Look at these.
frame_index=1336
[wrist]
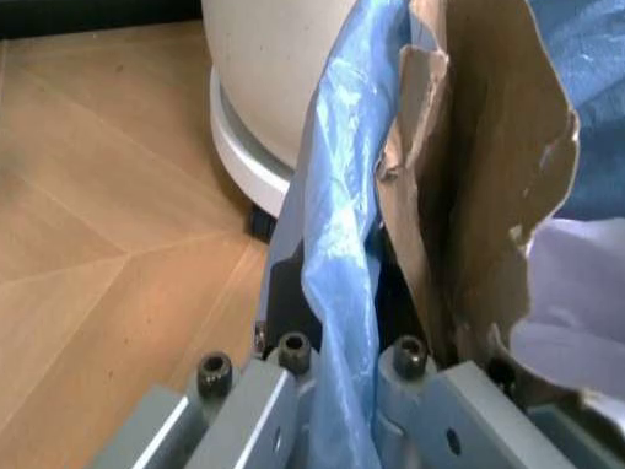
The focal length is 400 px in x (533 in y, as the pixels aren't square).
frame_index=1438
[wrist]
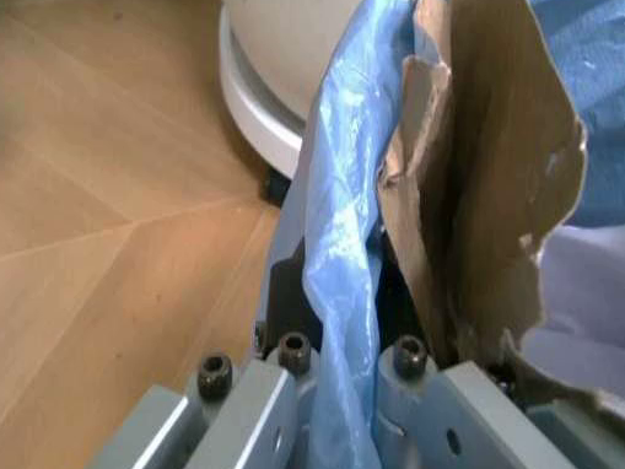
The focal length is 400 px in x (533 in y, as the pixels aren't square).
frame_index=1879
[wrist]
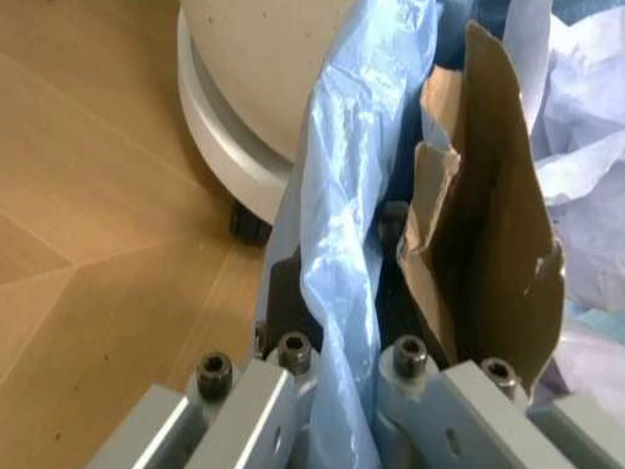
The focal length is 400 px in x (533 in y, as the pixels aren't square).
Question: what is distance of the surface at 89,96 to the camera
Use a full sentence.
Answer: In camera coordinates, the surface at 89,96 has a depth of 20.3 inches.

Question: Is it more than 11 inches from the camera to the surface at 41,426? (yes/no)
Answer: yes

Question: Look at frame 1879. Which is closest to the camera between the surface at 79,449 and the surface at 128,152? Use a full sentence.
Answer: When the surface at 79,449 and the surface at 128,152 are compared by distance to the camera, the closer is the surface at 79,449.

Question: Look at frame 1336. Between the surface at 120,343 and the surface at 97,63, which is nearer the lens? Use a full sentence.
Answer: Depth-wise, of the surface at 97,63 and the surface at 120,343, the nearer is the surface at 120,343.

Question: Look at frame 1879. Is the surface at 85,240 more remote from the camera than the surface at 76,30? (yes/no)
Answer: no

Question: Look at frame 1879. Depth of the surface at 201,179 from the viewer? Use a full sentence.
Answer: The surface at 201,179 sits 20.2 inches from the camera.

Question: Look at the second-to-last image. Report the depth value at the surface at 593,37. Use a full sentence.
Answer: Seen from the camera, the surface at 593,37 lies at a depth of 5.8 inches.

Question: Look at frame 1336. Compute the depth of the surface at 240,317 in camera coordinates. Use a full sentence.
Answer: The estimated depth of the surface at 240,317 from the camera is 21.4 inches.

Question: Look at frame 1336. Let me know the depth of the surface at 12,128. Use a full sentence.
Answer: Seen from the camera, the surface at 12,128 lies at a depth of 25.1 inches.

